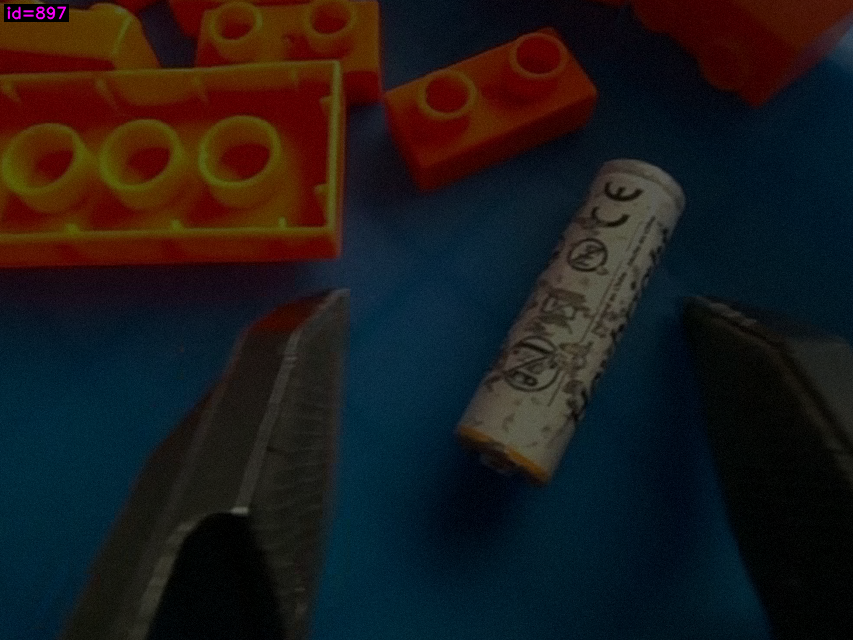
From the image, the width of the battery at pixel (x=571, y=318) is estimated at 0.013 meters.
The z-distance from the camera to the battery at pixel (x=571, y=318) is 0.093 meters.
